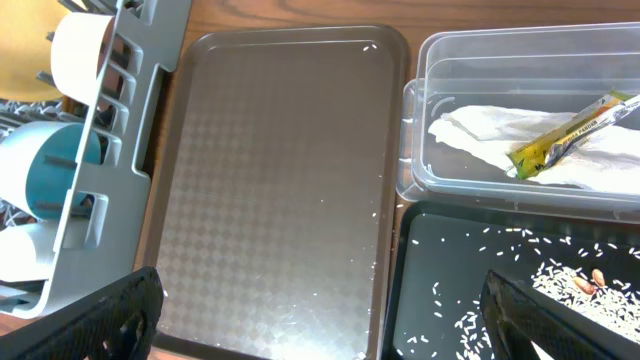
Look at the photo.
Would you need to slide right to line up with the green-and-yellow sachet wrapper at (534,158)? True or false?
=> true
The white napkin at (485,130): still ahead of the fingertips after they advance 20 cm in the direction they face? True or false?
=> true
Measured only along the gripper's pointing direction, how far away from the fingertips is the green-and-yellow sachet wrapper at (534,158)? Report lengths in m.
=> 0.200 m
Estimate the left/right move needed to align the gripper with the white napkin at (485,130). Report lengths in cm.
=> right 16.6 cm
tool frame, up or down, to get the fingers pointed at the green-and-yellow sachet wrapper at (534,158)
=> down
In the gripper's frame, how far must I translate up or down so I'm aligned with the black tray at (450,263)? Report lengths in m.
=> down 0.144 m
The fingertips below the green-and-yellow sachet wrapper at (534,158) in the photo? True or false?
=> true
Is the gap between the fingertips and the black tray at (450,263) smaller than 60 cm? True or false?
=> true
